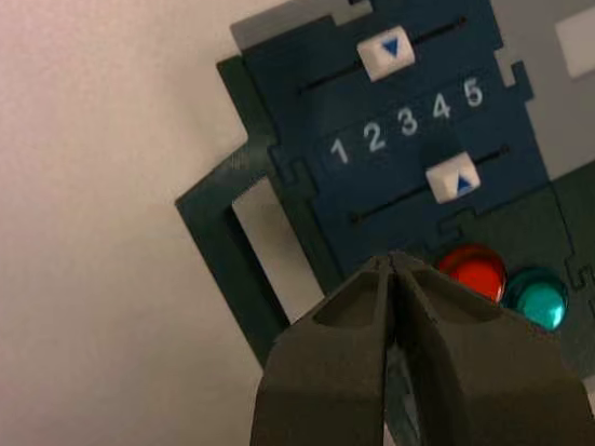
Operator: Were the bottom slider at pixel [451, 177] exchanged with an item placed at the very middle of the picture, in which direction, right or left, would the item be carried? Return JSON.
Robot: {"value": "right"}
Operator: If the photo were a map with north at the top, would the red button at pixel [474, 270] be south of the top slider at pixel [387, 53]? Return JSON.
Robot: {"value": "yes"}
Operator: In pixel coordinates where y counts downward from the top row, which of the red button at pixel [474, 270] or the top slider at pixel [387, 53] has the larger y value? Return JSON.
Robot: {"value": "the red button"}
